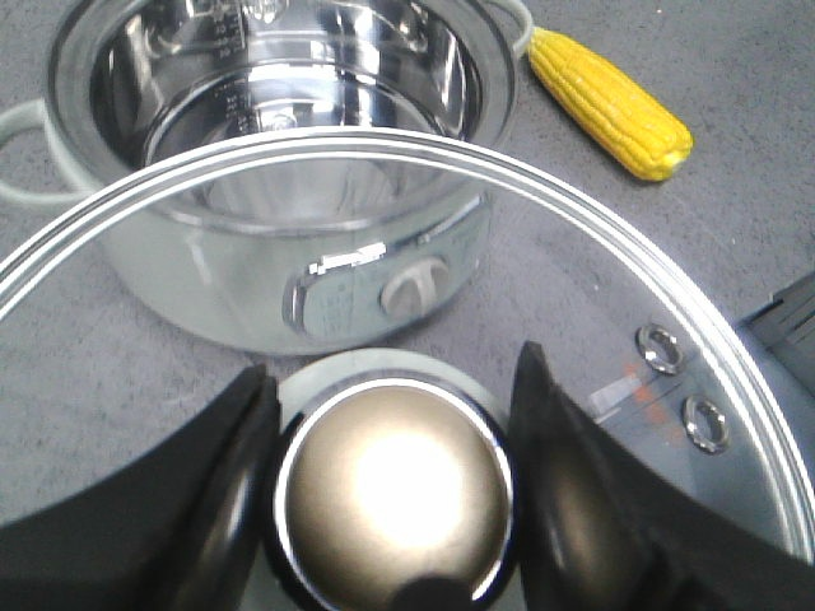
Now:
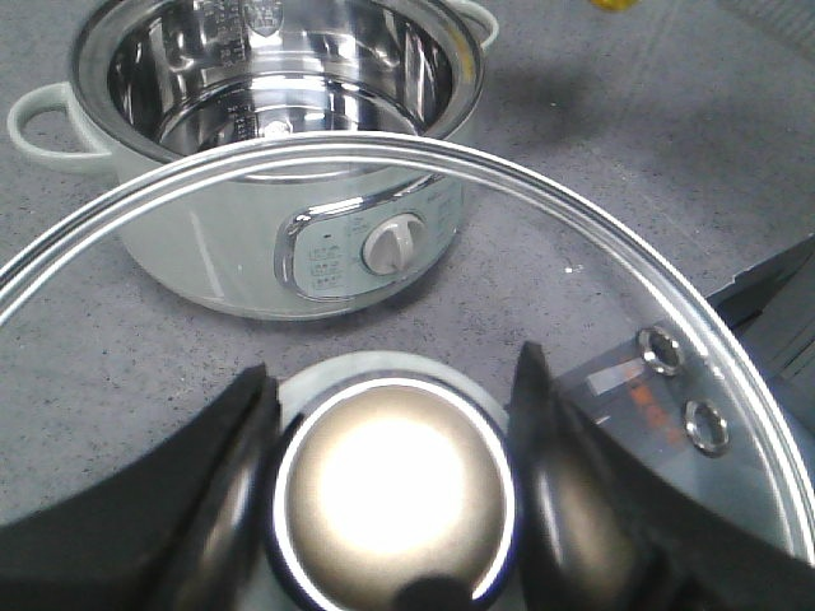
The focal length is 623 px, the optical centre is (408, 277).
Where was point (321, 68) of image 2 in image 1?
[332, 55]
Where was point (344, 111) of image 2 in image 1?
[357, 106]
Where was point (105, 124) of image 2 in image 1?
[85, 157]
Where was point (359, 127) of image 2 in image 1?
[372, 124]
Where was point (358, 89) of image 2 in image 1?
[375, 83]
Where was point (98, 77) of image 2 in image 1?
[78, 95]
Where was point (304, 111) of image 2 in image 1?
[312, 106]
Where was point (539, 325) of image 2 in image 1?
[563, 353]
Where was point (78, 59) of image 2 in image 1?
[54, 74]
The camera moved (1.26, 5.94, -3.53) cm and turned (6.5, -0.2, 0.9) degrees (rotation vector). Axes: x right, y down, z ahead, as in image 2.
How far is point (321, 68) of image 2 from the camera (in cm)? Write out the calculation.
Match in image 1: (332, 55)
Lens distortion: small
Without the rotation = (332, 55) rotated by (-6.5, 0.2, -0.9) degrees = (334, 133)
Parallax in y = 133 - 68 = 65 px
Pixels from centre = 133 - 277 = -144 px
Depth = (focal length · move down - pixels from centre · move ahead) / parallax = (623 · 5.94 - (-144) · (-3.53)) / 65 = (3700.62 - 508.32) / 65 = 3192.3 / 65 = 49.1 cm
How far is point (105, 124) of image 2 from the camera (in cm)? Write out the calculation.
Match in image 1: (85, 157)
Lens distortion: small
Without the rotation = (85, 157) rotated by (-6.5, 0.2, -0.9) degrees = (91, 234)
Parallax in y = 234 - 124 = 110 px
Pixels from centre = 234 - 277 = -43 px
Depth = (focal length · move down - pixels from centre · move ahead) / parallax = (623 · 5.94 - (-43) · (-3.53)) / 110 = (3700.62 - 151.79) / 110 = 3548.83 / 110 = 32.3 cm
